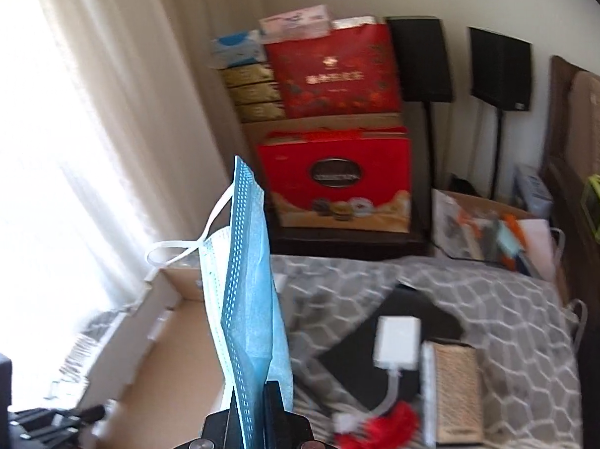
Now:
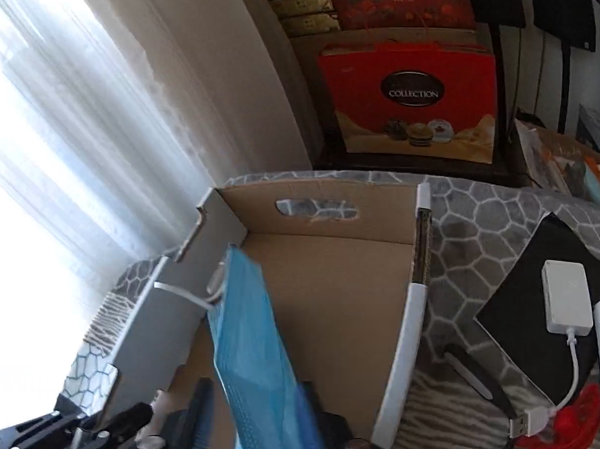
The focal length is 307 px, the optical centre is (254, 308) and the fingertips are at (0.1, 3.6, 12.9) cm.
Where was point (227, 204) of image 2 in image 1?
[168, 279]
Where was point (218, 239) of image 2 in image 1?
[159, 304]
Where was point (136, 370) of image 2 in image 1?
[100, 384]
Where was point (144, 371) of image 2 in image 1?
[104, 385]
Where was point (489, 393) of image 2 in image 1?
[318, 407]
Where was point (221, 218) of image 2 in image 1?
[162, 289]
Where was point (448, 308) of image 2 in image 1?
[300, 352]
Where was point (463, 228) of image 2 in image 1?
[326, 297]
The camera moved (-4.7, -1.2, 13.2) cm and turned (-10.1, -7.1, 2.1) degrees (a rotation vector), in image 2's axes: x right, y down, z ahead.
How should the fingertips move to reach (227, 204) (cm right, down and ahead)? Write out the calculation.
Match in image 1: (168, 279)
Lens distortion: too large to triangulate
Depth by eye ≈ 26.5 cm
Right of the camera ≈ -2.4 cm
Down from the camera ≈ -9.4 cm
Offset = (right, down, depth) - fingertips = (-2.4, -9.4, 26.5) - (0.1, 3.6, 12.9) = (-2.5, -13.0, 13.6) cm
Between the fingers? no
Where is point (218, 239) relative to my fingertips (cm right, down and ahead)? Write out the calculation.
Match in image 1: (159, 304)
Lens distortion: too large to triangulate
Depth by eye ≈ 26.4 cm
Right of the camera ≈ -3.2 cm
Down from the camera ≈ -6.1 cm
Offset = (right, down, depth) - fingertips = (-3.2, -6.1, 26.4) - (0.1, 3.6, 12.9) = (-3.3, -9.7, 13.5) cm
Between the fingers? no
